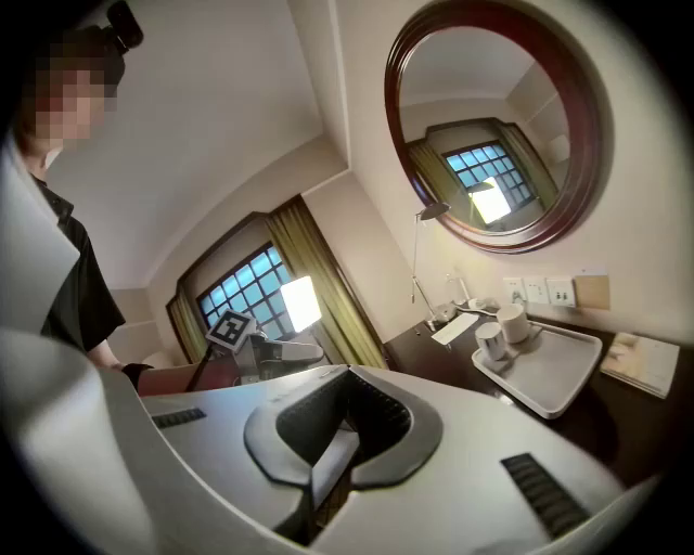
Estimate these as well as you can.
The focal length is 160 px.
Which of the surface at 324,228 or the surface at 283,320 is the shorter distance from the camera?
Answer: the surface at 324,228
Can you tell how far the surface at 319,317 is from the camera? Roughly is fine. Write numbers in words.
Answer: five feet
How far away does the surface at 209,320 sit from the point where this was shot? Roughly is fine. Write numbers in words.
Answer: six feet
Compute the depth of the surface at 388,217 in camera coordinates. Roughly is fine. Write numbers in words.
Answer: four feet
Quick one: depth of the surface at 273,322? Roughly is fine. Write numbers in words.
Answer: six feet
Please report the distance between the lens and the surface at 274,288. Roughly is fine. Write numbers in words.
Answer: six feet
